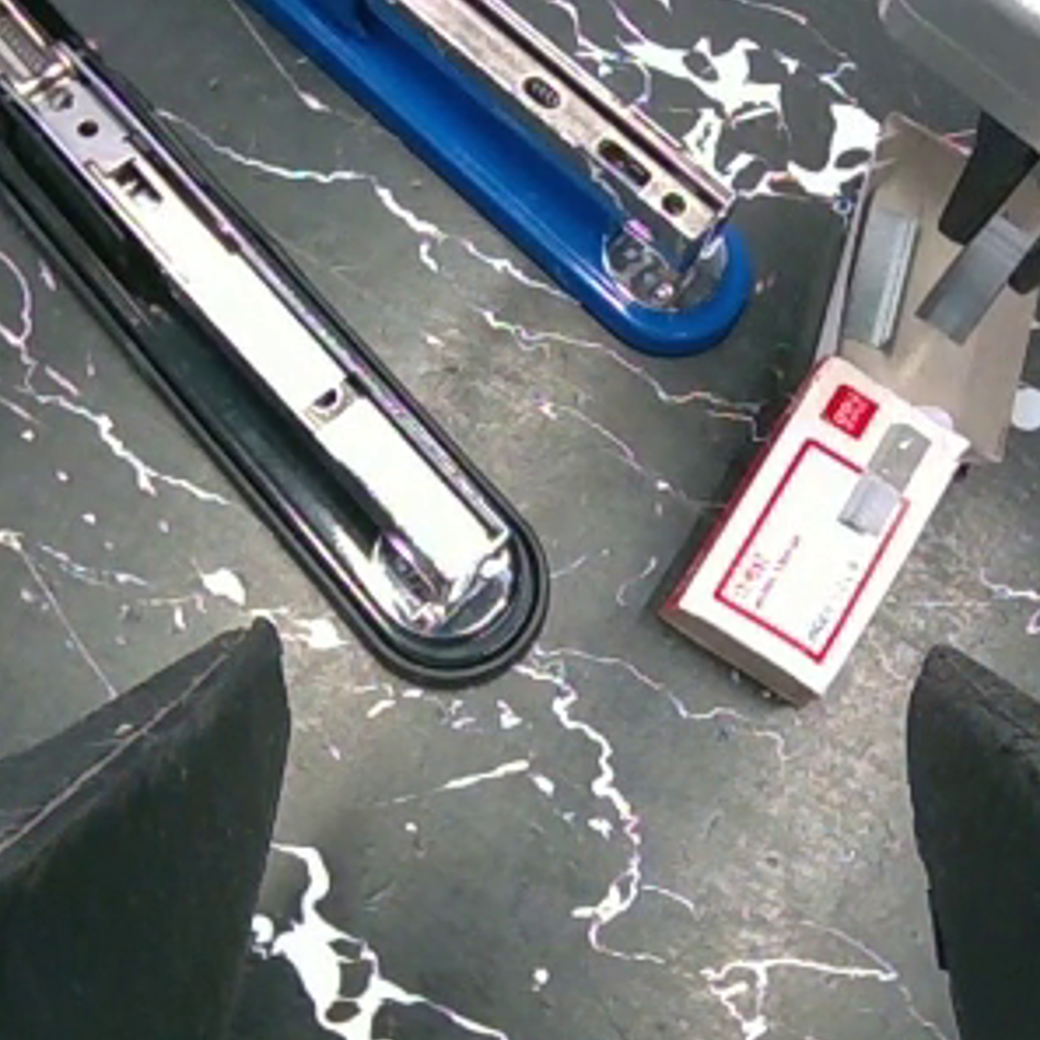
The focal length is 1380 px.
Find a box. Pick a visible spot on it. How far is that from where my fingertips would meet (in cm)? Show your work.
Where the fingertips would meet: at (587, 681), depth ≈ 14.9 cm
Box: at (789, 583), depth ≈ 28.6 cm
Ahead = object depth - fingertip depth = 28.6 - 14.9 = 13.7 cm
Right of the fingertips ≈ 4.0 cm
Down from the fingertips ≈ -0.3 cm
Straight-line distance = √(ahead² + right² + down²) = √(13.7² + 4.0² + (-0.3)²) = 14.3 cm
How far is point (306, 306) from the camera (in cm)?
27.0
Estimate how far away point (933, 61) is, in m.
0.158
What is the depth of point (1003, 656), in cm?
30.9
